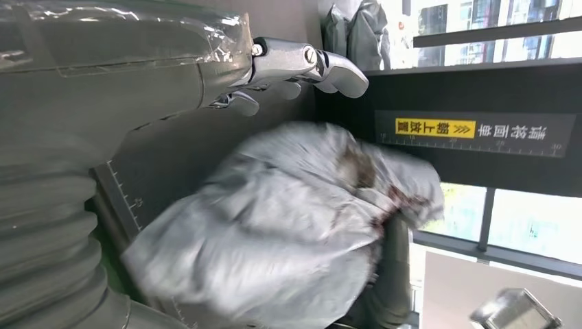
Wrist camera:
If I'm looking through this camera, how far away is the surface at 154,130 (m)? about 0.234m
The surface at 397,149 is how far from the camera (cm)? about 40.2cm
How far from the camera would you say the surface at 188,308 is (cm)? about 28.2cm
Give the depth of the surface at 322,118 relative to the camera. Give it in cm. about 44.5cm
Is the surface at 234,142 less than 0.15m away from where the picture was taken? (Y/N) N
